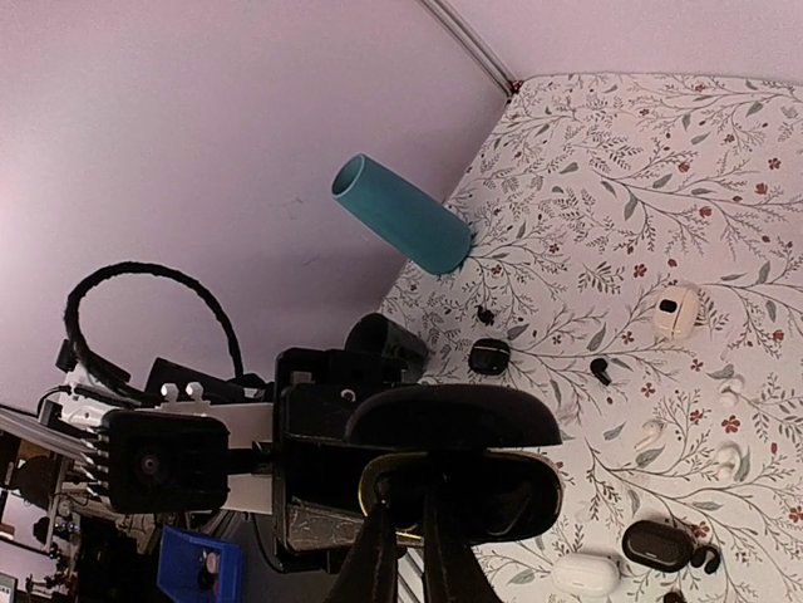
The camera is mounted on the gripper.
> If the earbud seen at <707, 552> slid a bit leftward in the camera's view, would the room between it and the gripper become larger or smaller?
smaller
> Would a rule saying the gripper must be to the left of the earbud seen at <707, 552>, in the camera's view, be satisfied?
yes
